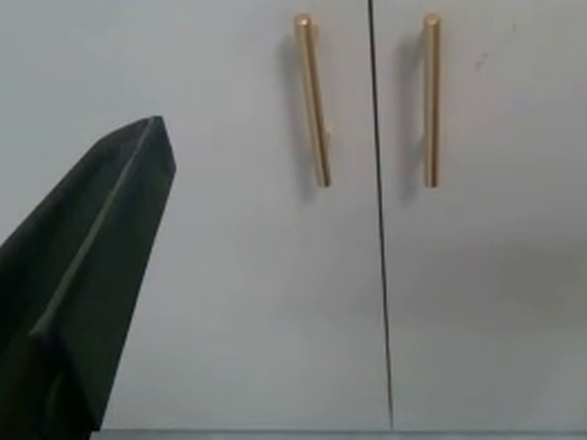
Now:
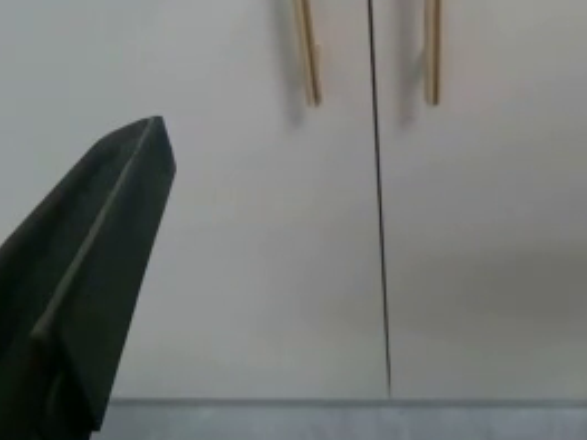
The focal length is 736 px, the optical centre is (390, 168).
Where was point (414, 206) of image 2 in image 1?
[414, 267]
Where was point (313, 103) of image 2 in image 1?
[323, 182]
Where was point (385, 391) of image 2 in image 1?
[386, 414]
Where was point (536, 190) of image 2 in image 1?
[527, 254]
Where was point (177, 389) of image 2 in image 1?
[192, 422]
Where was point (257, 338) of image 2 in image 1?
[268, 378]
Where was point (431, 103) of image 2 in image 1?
[430, 185]
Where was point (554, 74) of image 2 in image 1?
[542, 158]
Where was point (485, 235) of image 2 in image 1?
[480, 291]
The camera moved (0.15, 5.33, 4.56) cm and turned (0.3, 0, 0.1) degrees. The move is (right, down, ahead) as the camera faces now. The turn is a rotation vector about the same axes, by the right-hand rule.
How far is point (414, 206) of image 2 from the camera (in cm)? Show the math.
In image 1: (414, 267)
Lens distortion: small
With the camera's turn undone = (414, 267) rotated by (-0.3, 0, -0.1) degrees = (414, 271)
Disparity in y = 271 - 206 = 65 px
Pixels from centre = 271 - 168 = 103 px
Depth = (focal length * move down - pixels from centre * move ahead) / disparity = (736 * 5.33 - 103 * 4.56) / 65 = (3922.88 - 469.68) / 65 = 3453.2 / 65 = 53.1 cm
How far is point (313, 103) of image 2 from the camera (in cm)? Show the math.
In image 1: (323, 182)
Lens distortion: small
With the camera's turn undone = (323, 182) rotated by (-0.3, 0, -0.1) degrees = (323, 186)
Disparity in y = 186 - 103 = 83 px
Pixels from centre = 186 - 168 = 18 px
Depth = (focal length * move down - pixels from centre * move ahead) / disparity = (736 * 5.33 - 18 * 4.56) / 83 = (3922.88 - 82.08) / 83 = 3840.8 / 83 = 46.3 cm
